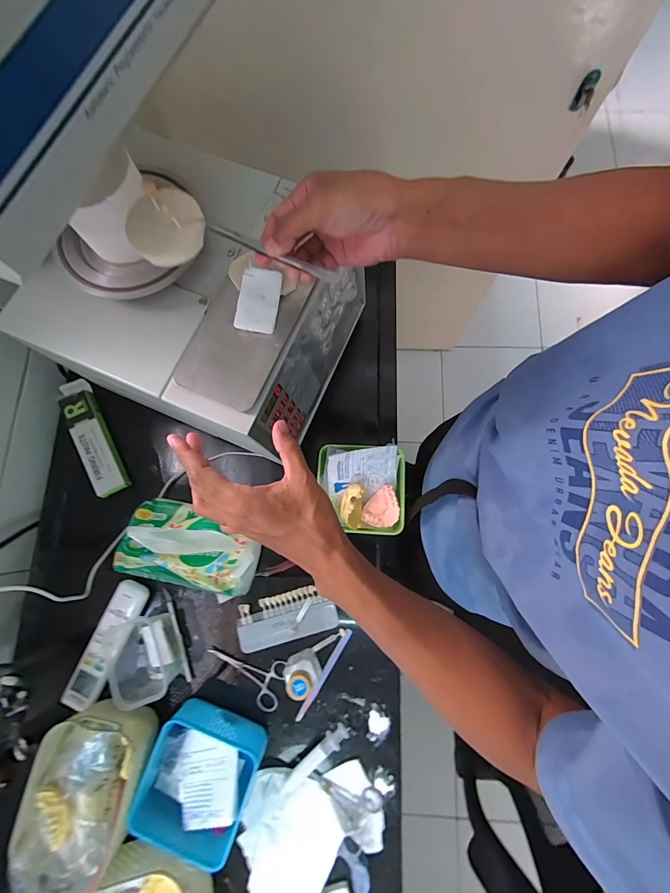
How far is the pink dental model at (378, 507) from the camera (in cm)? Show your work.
Endpoints: (386, 484), (386, 529)
Real span ~ 6.9 cm
Apparent span = 529 - 484 = 45 px
Focal length ~ 350 px
Distance from the camera = focal length * real span / apparent span = 350 * 6.9 / 45 = 53.7 cm
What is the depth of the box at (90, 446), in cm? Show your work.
Endpoints: (68, 382), (114, 494)
Real span ~ 20.9 cm
Apparent span = sqrt((114 - 68)**2 + (494 - 382)**2) = 121 px
Distance from the camera = focal length * real span / apparent span = 350 * 20.9 / 121 = 60.5 cm
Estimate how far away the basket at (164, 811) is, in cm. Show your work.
Endpoints: (227, 709), (170, 853)
Real span ~ 20.6 cm
Apparent span = sqrt((227 - 170)**2 + (853 - 709)**2) = 155 px
Distance from the camera = focal length * real span / apparent span = 350 * 20.6 / 155 = 46.5 cm
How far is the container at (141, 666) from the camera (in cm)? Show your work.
Endpoints: (139, 617), (139, 708)
Real span ~ 13.1 cm
Apparent span = 708 - 617 = 91 px
Distance from the camera = focal length * real span / apparent span = 350 * 13.1 / 91 = 50.4 cm
